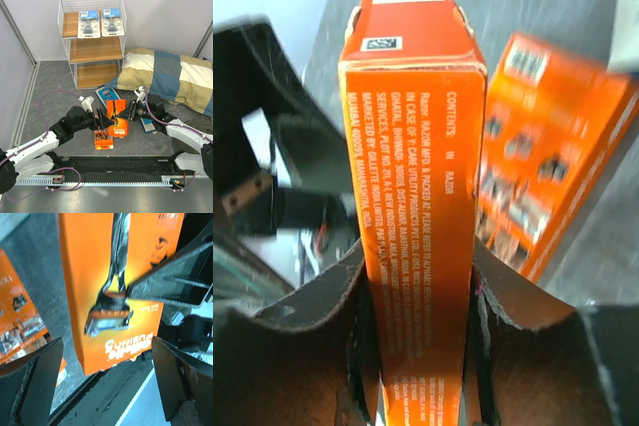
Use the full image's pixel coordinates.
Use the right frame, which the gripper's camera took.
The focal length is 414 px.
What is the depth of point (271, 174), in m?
0.265
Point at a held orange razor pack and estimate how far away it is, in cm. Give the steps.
Location: (412, 183)
Edges: (354, 193), (477, 193)
Size in pixels = 477 - 354 = 123 px
True size ~ 2.3 cm
Depth = focal length * true size / size in pixels = 414 * 2.3 / 123 = 7.7 cm
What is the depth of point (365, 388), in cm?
8.4
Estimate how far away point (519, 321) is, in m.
0.065
